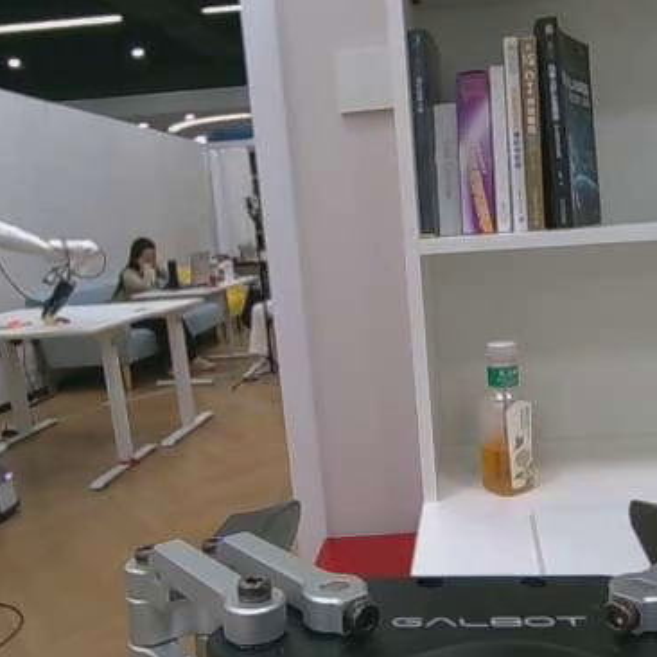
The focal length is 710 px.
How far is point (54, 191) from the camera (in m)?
4.987
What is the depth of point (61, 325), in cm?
286.1
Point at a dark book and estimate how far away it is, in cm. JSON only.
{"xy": [564, 56], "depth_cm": 90.7}
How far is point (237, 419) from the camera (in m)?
4.132
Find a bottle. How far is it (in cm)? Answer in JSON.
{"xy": [505, 419], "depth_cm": 91.6}
